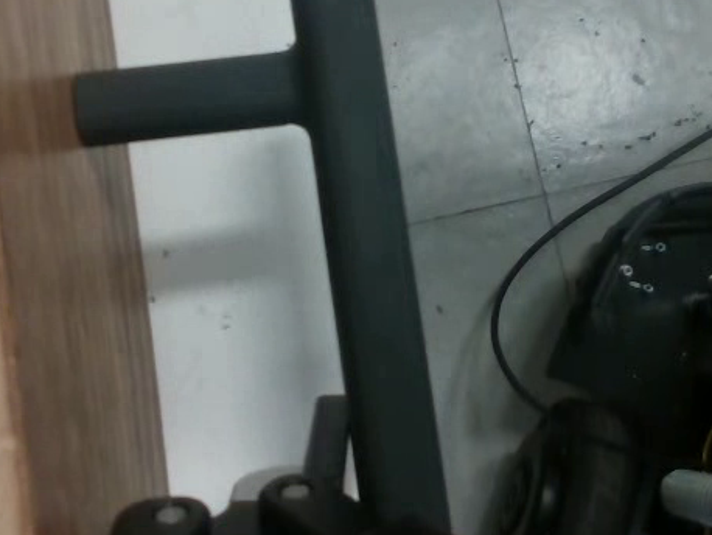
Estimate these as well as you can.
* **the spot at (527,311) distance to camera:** 78 centimeters
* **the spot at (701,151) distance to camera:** 80 centimeters
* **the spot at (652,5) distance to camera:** 81 centimeters
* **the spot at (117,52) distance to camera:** 25 centimeters
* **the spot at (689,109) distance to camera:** 80 centimeters
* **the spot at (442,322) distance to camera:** 78 centimeters
